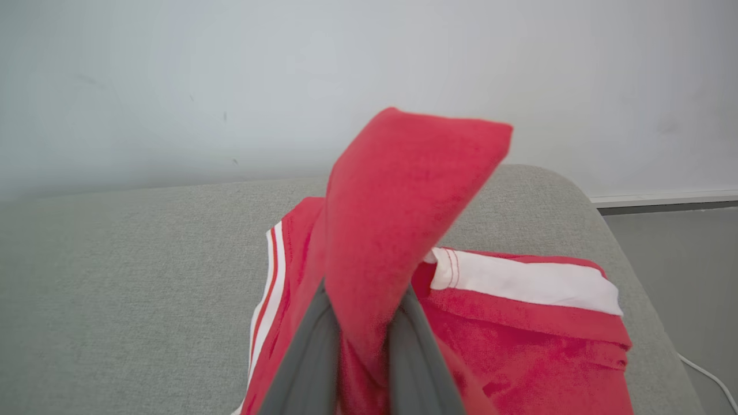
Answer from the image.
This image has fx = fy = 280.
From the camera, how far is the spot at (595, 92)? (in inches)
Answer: Around 14.4 inches.
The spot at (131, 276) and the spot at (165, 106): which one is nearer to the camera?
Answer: The spot at (131, 276).
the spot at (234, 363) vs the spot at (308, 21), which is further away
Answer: The spot at (308, 21).
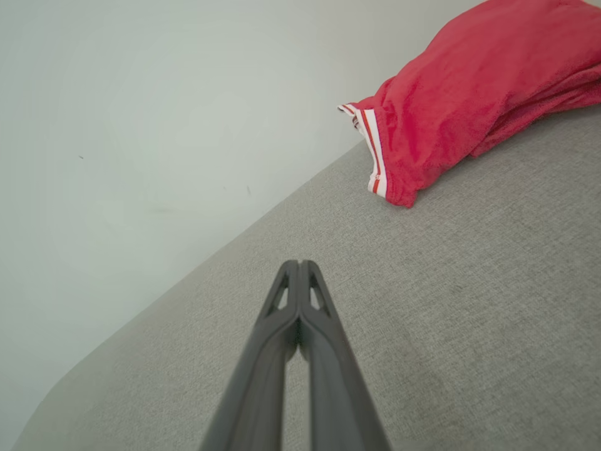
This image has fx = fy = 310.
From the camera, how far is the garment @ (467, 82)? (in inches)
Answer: Around 8.8 inches.
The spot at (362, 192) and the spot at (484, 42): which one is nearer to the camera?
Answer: The spot at (484, 42).
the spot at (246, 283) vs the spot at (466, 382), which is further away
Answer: The spot at (246, 283).
